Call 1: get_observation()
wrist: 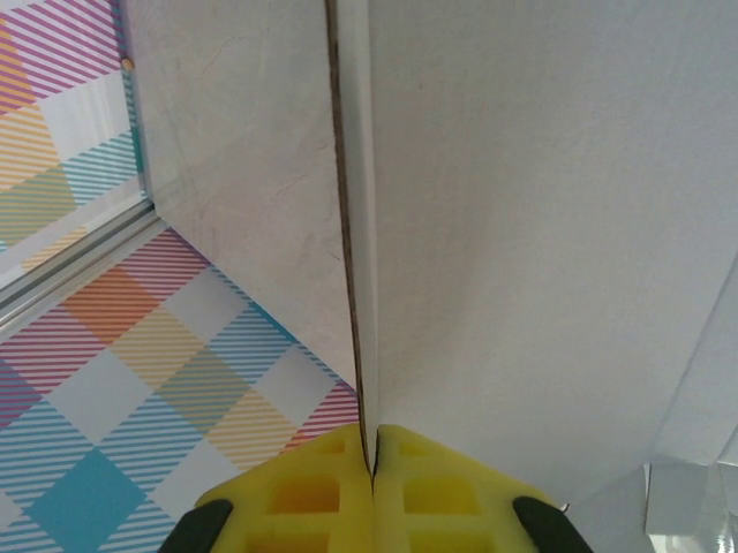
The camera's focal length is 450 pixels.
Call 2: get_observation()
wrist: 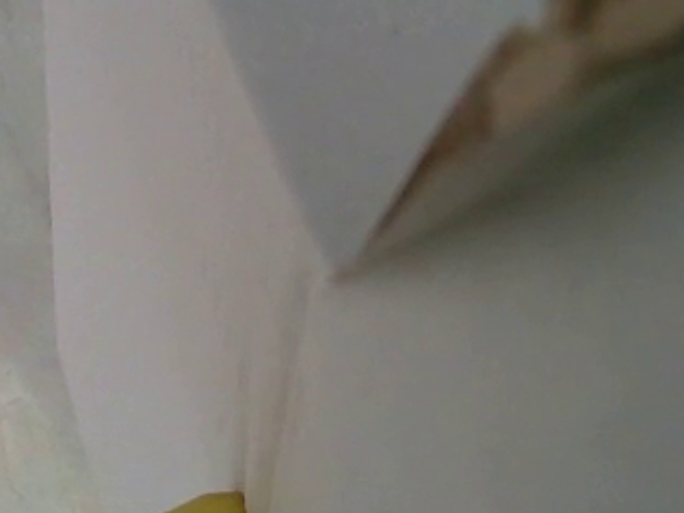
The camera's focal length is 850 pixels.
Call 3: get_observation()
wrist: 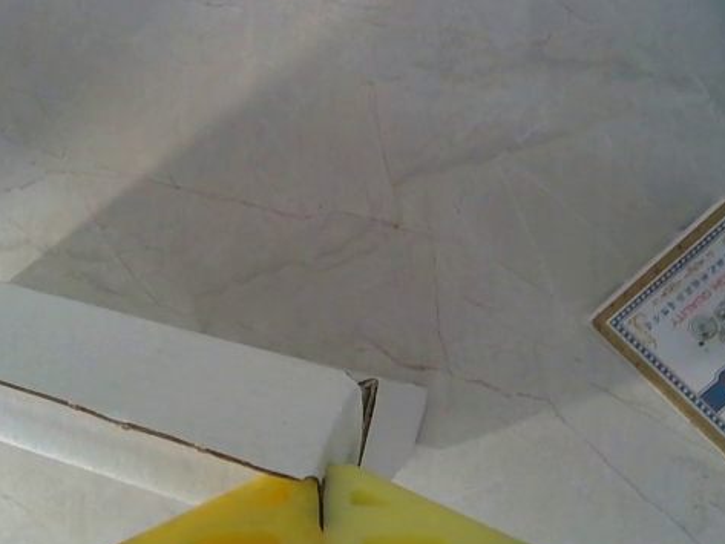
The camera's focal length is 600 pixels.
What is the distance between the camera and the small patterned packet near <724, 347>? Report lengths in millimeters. 193
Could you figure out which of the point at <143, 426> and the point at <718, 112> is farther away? point at <718, 112>
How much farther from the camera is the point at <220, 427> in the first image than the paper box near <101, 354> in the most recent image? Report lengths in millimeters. 487
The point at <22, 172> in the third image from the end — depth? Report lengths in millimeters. 456
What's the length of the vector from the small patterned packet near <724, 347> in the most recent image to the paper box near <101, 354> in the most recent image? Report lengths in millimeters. 180
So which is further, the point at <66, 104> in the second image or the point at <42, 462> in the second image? point at <42, 462> in the second image
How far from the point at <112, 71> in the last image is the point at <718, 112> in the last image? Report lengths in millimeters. 241
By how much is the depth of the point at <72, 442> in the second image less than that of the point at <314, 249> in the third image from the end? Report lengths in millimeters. 87
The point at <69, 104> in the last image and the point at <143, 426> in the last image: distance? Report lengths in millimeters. 226
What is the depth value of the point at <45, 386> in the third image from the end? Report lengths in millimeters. 549
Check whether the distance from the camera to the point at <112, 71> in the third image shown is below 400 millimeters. Yes.
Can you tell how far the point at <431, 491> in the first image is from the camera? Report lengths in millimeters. 71
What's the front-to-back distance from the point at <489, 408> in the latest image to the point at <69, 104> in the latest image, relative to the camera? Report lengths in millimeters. 42
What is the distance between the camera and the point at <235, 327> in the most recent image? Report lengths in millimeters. 243
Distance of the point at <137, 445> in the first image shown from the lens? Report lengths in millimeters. 553
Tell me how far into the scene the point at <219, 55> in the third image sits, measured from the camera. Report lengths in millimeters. 252
